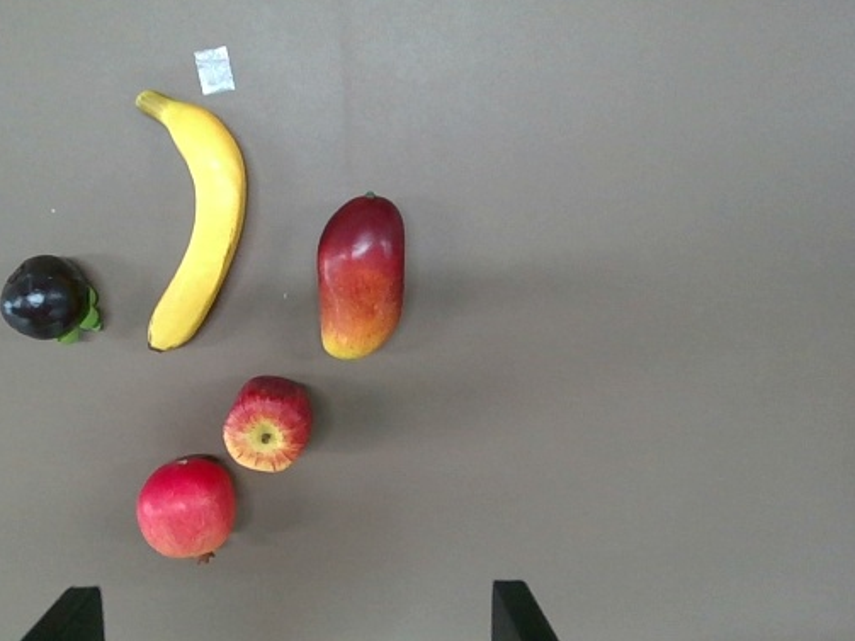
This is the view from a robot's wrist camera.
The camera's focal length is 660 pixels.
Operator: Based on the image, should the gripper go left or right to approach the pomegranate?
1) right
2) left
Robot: 2)
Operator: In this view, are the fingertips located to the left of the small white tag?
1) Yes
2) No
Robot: 2)
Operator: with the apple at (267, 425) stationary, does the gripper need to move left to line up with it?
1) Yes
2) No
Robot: 1)
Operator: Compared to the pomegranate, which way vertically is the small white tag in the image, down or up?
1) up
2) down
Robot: 1)
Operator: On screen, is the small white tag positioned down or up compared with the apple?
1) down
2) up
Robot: 2)
